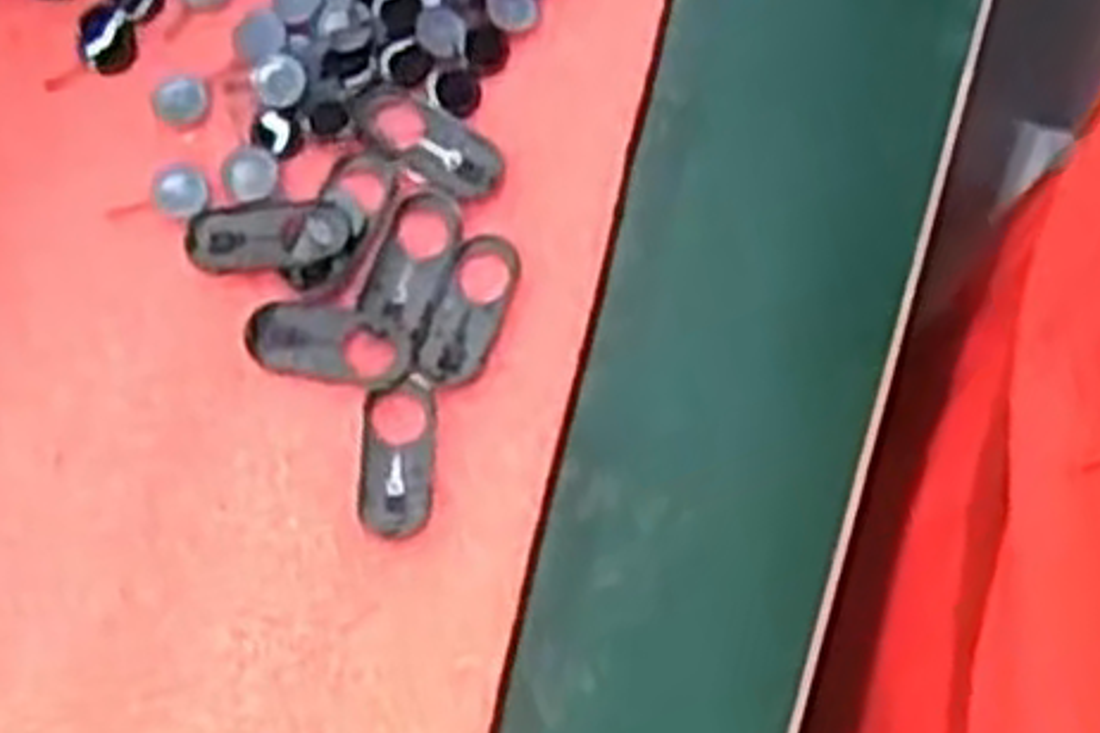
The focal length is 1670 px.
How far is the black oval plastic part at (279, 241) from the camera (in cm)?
32.5
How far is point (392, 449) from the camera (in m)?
0.319
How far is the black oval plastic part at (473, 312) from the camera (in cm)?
32.8
